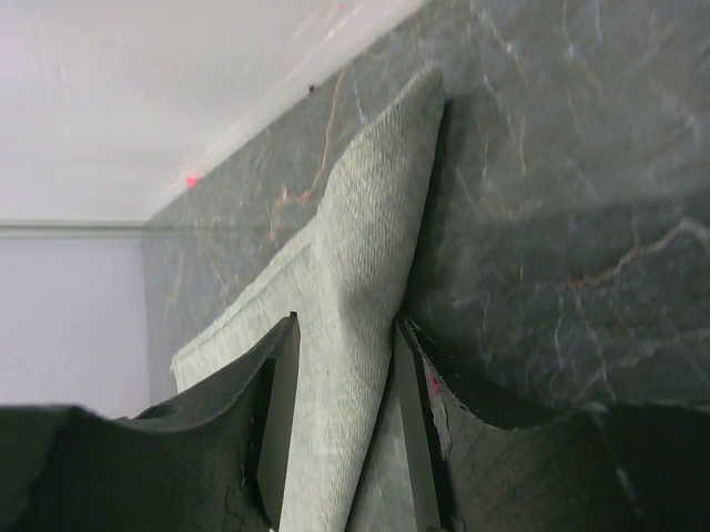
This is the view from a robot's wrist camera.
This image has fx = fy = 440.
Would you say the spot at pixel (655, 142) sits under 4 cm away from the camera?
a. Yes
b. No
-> b. No
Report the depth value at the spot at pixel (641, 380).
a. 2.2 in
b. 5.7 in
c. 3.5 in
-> c. 3.5 in
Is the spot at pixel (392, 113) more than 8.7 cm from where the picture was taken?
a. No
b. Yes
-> b. Yes
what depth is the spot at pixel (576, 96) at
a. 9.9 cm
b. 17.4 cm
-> a. 9.9 cm
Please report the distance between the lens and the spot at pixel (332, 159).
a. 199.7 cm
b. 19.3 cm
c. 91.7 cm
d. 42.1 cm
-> b. 19.3 cm
